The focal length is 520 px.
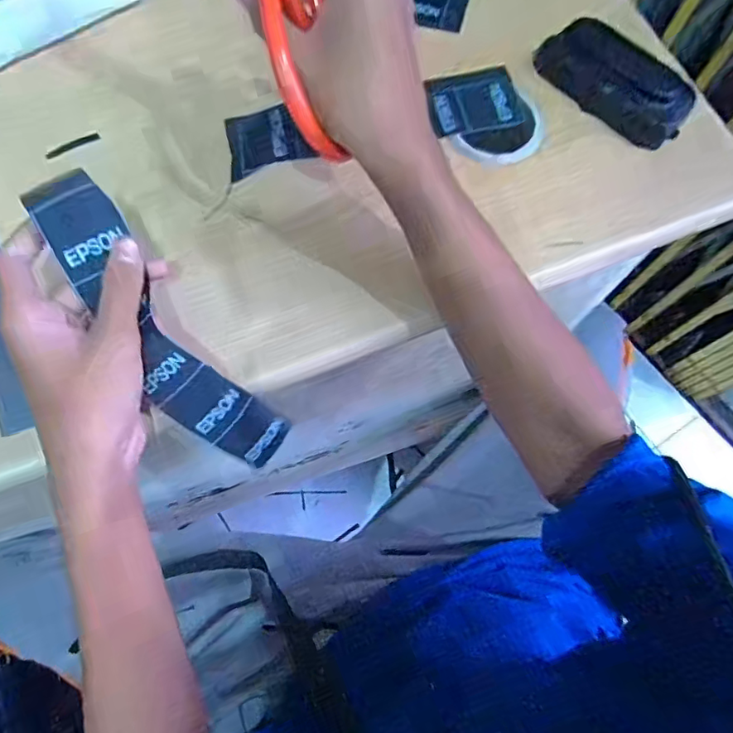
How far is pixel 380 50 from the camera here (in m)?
0.266

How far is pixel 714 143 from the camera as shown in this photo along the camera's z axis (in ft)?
1.284

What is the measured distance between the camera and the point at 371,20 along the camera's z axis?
0.262 m

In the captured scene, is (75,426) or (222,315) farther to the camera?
(222,315)

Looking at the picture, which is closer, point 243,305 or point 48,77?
point 243,305

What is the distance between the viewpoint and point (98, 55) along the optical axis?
1.284 ft

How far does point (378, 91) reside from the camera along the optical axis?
0.889ft

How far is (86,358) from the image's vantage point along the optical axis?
0.244 meters

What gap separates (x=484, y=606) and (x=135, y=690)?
29.7cm

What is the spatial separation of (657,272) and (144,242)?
0.980 meters

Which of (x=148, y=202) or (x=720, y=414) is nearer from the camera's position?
(x=148, y=202)

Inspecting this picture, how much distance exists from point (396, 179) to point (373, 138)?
0.023 metres

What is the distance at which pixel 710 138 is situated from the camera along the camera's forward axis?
0.391m

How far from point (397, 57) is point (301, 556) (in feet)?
1.418

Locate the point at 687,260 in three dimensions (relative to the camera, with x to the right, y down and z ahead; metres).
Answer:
(0.562, -0.182, 0.991)

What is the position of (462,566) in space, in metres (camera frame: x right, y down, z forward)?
(0.087, 0.187, 0.477)

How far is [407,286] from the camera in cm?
33.9

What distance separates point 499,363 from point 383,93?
0.506 ft

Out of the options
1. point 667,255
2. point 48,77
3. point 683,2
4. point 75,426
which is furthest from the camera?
point 667,255

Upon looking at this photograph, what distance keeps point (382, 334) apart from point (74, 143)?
10.03 inches

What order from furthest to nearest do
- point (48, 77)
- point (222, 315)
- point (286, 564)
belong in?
point (286, 564) > point (48, 77) > point (222, 315)

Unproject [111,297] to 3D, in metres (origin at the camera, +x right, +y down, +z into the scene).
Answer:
(-0.130, -0.034, 0.261)

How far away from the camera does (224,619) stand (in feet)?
1.506
